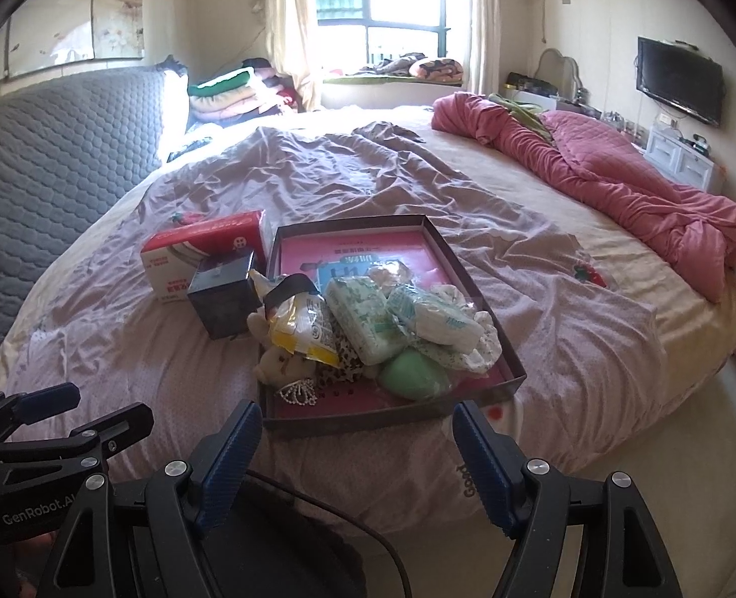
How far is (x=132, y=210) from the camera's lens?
0.645 meters

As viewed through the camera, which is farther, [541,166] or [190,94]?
[190,94]

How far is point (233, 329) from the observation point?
0.330 metres

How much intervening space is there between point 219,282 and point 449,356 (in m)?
0.237

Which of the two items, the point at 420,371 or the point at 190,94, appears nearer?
the point at 420,371

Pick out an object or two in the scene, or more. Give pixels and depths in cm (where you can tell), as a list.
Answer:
- yellow packet (306, 330): 22.3 cm
- dark cube box (220, 294): 30.0 cm
- dark shallow tray (391, 420): 23.6 cm
- red-and-white carton (200, 249): 34.3 cm
- bunched pink quilt (618, 179)
- cream plush bear (278, 365): 23.3 cm

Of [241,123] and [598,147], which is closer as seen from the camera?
[598,147]

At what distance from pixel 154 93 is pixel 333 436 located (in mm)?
1737

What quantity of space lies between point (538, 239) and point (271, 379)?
0.422 metres

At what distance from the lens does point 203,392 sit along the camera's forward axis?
267 millimetres

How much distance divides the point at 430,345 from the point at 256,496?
19.0cm

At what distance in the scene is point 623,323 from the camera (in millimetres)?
299

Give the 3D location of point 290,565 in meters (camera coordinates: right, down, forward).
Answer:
(-0.054, 0.188, 0.156)

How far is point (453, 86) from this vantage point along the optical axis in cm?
254.4

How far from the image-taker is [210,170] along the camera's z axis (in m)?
0.705

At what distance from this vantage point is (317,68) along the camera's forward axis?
6.985 ft

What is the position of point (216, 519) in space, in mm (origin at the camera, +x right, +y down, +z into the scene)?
(-42, 60, 62)

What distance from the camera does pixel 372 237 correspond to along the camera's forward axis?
455 millimetres
